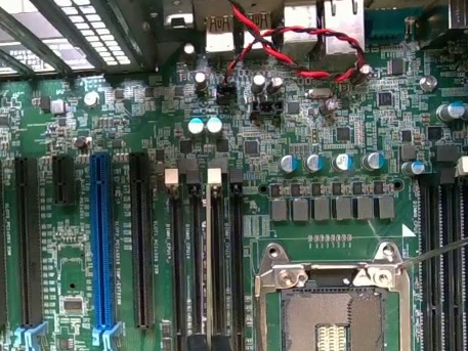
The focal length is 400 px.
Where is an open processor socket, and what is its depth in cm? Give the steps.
Location: (332, 332)
Edge pixels: (255, 329), (411, 326)
Apparent span = √((411 − 255)² + (329 − 326)²) = 156 px
Actual span ≈ 7.7 cm
Depth = focal length × actual span / apparent span = 400 × 7.7 / 156 = 19.7 cm
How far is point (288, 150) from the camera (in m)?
0.206
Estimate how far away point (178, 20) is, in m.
0.183
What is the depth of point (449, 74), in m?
0.198
